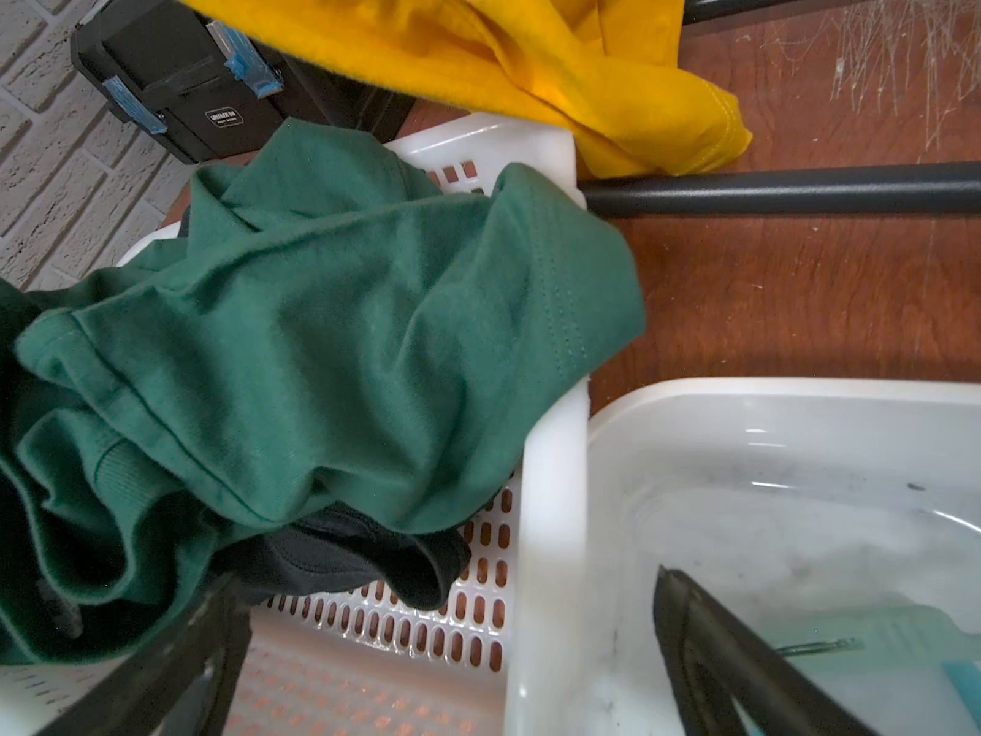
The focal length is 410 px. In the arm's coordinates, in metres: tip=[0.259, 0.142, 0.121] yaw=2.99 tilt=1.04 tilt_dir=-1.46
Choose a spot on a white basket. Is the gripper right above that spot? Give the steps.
White basket: at (427, 678)
Where the gripper would land: (558, 607)
Error right in the image ≈ -0.063 m
Error up in the image ≈ -0.026 m
Image right, in the arm's axes = (cos(yaw), sin(yaw)) = (cos(2.99), sin(2.99)) = (-0.989, 0.151)
Image up, in the arm's axes = (-sin(yaw), cos(yaw)) = (-0.151, -0.989)
Move = error right × image right + error up × image up = -0.063 × (-0.989, 0.151) + (-0.026) × (-0.151, -0.989) = (0.066, 0.016) m
Target = tip + move = (0.259, 0.142) + (0.066, 0.016) = (0.325, 0.158) m
Length of the move = √(0.066² + 0.016²) = 0.068 m
Lined up (within 0.02 m)? 0.068 ≥ 0.02, so no
